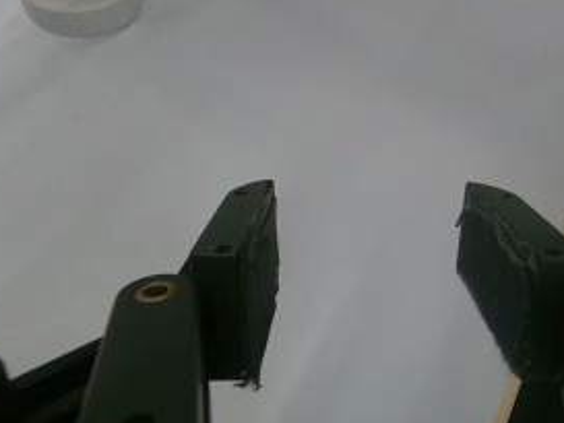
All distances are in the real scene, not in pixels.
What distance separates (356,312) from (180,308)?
0.131 metres

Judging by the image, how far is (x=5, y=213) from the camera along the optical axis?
0.207 meters

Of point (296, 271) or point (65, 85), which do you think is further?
point (65, 85)

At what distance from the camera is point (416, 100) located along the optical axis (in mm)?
249

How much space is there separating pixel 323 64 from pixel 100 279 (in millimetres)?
161

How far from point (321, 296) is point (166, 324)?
131 mm

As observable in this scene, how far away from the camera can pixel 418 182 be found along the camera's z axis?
0.224 metres

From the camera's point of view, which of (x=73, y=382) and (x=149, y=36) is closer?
(x=73, y=382)

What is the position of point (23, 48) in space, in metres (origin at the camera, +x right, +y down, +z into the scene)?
(-0.131, -0.083, 0.250)

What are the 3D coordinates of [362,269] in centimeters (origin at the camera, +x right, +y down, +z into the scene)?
(3.7, 2.6, 20.2)

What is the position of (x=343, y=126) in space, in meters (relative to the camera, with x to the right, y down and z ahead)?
(0.033, -0.045, 0.237)

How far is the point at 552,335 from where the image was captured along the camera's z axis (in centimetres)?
7.3

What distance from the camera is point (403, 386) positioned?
0.179 m

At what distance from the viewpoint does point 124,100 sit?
0.782 feet

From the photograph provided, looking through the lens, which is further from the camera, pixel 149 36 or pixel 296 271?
pixel 149 36

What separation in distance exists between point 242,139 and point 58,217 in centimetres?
8.9

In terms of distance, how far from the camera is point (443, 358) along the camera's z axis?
0.184 m

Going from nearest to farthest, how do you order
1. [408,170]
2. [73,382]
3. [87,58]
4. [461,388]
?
[73,382] → [461,388] → [408,170] → [87,58]

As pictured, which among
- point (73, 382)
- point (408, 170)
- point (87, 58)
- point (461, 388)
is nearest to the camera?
point (73, 382)

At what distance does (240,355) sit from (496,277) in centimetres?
5.3

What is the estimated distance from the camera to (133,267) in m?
0.198

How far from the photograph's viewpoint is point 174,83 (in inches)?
9.63

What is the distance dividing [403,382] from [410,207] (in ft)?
0.275
